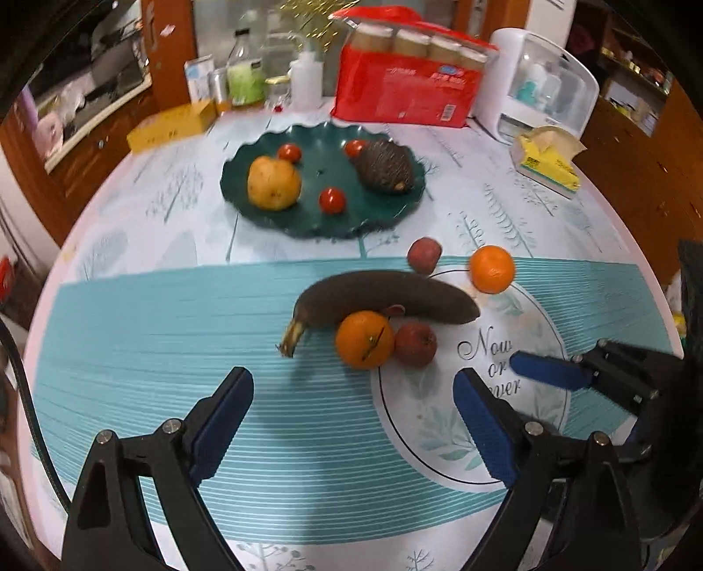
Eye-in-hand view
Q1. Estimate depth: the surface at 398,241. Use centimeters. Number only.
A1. 25.6

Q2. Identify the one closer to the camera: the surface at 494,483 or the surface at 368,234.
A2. surface at 494,483

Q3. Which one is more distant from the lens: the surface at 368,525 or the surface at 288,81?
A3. surface at 288,81

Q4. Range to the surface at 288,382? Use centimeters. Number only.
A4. 18.0

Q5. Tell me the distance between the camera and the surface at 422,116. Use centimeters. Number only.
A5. 41.1

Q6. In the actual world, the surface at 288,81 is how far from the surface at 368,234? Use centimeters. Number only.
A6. 41.8

